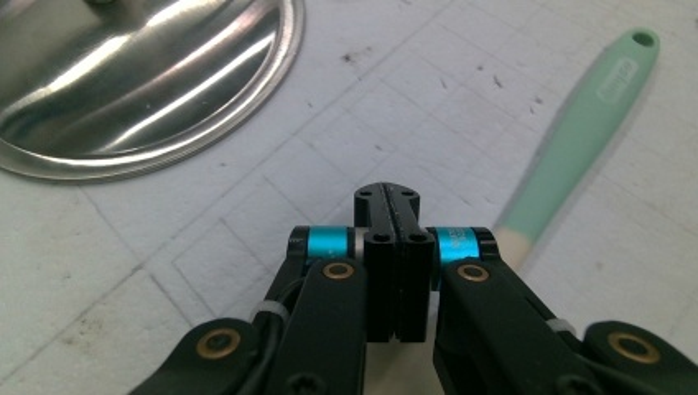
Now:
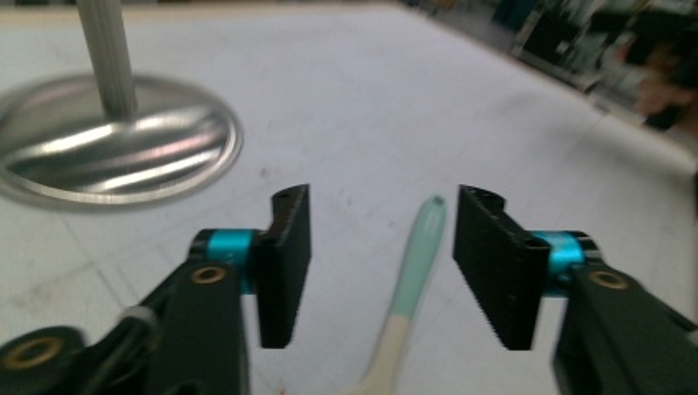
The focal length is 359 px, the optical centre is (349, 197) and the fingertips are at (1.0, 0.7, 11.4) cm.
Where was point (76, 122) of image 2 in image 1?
[63, 46]
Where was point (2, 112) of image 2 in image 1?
out of view
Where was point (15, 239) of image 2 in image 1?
[41, 241]
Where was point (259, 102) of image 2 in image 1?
out of view
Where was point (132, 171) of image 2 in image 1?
[158, 106]
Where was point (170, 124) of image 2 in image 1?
[190, 9]
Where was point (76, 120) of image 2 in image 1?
[62, 43]
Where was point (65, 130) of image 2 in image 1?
[51, 65]
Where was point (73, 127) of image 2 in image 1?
[61, 56]
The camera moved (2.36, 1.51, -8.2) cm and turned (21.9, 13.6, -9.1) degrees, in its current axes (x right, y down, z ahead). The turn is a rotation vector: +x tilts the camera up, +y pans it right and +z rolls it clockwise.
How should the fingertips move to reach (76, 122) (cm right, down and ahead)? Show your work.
Match in image 1: (63, 46)
Lens distortion: small
Corrected for the turn = (63, 46) rotated by (-21.9, -13.6, 9.1) degrees = (-39, 120)
Shift in x = -39 - 76 = -115 px
Pixels from centre = -39 - 349 = -388 px
Depth = (focal length * move right - pixels from centre * move ahead) / shift = (359 * 2.36 - (-388) * (-8.2)) / (-115) = (847.24 - 3181.6) / (-115) = -2334.36 / (-115) = 20.3 cm
Right of the camera ~ -15.6 cm
Down from the camera ~ -4.3 cm
From the fingertips = (right, down, depth) - fingertips = (-15.6, -4.3, 20.3) - (1.0, 0.7, 11.4) = (-16.6, -5.0, 8.9) cm
Between the fingers? no
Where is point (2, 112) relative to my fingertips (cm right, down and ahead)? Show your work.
Match in image 1: out of view, so can't triangulate
Depth ~ 20.7 cm
Right of the camera ~ -20.2 cm
Down from the camera ~ -4.9 cm
From the fingertips = (right, down, depth) - fingertips = (-20.2, -4.9, 20.7) - (1.0, 0.7, 11.4) = (-21.2, -5.6, 9.3) cm
Between the fingers? no
